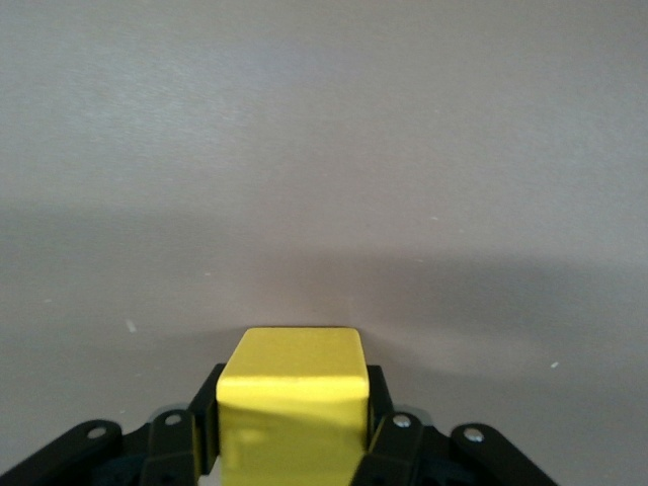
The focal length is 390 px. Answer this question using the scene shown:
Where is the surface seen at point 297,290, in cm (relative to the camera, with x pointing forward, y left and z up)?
(17.3, 1.3, -2.0)

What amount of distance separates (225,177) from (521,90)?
0.424ft

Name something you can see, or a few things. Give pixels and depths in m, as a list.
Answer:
- block [294,400]: 0.126 m

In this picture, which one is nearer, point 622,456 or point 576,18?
point 576,18

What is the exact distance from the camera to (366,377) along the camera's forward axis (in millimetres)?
131

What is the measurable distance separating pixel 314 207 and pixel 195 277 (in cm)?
6.1

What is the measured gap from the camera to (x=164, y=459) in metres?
0.093

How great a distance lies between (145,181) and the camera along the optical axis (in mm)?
168

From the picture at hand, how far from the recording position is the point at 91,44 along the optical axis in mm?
162

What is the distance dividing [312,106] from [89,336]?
0.144 m

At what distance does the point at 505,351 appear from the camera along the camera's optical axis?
17.5 centimetres

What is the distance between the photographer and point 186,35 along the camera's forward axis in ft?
0.526

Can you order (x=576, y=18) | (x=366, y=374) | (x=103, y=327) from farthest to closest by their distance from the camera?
(x=103, y=327), (x=576, y=18), (x=366, y=374)

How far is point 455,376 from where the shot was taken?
0.177m

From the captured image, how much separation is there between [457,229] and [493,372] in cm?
6.8

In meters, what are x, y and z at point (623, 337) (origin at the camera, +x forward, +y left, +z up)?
(0.173, -0.133, -0.042)

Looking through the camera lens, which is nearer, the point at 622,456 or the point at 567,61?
the point at 567,61

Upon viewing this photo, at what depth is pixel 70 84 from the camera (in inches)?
6.45
